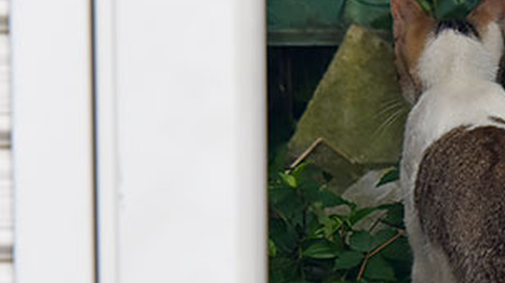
Operator: I'd like the distance from the camera to the mossy stone near (354, 110). A rough figure will do.
Robot: 1.9 m
Operator: In this picture, how far from the camera is the cat near (484, 265)? A rough figure will do.
Robot: 1.5 m
